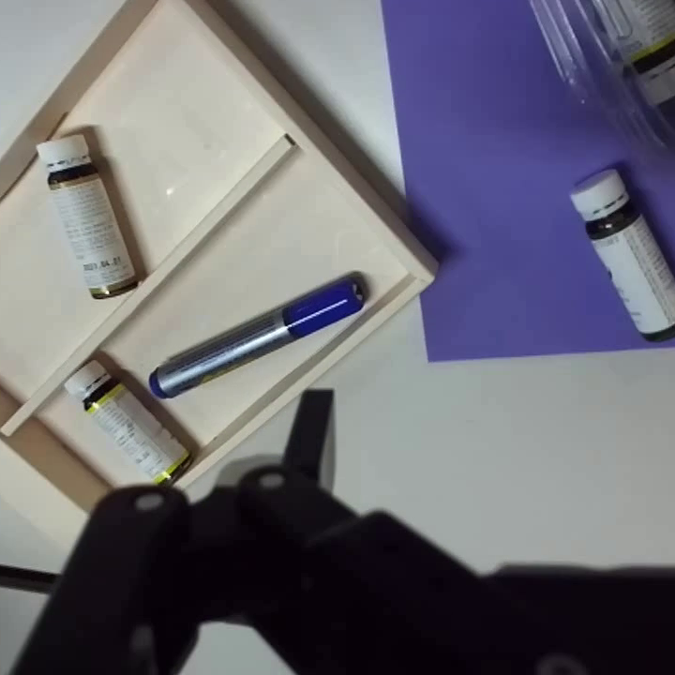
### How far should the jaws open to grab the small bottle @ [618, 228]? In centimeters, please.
Approximately 2.3 cm.

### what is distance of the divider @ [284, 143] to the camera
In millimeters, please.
About 300 mm from the camera.

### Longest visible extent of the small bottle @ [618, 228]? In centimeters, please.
Probably 8.2 cm.

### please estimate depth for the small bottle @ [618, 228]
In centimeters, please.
The small bottle @ [618, 228] sits about 29.3 cm away.

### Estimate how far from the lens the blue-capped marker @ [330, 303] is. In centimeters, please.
It's 33.4 cm away.

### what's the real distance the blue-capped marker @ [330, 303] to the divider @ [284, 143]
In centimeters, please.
About 7.8 cm, straight-line.

